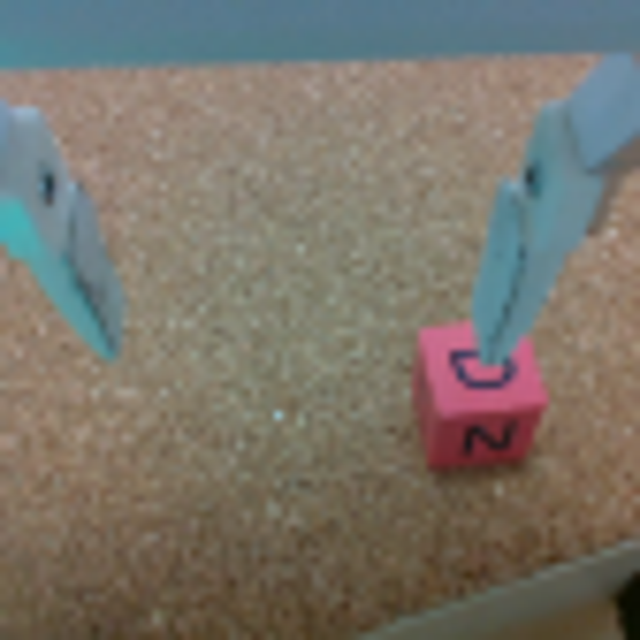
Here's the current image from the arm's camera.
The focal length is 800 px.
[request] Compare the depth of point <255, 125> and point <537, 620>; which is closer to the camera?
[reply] point <537, 620>
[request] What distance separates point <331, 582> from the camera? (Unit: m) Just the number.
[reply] 0.249
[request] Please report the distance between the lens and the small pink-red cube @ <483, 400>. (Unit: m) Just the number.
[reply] 0.247
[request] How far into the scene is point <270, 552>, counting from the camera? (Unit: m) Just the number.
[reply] 0.255
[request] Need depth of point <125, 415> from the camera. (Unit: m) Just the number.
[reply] 0.286
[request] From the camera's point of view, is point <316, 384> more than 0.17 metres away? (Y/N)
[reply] Y
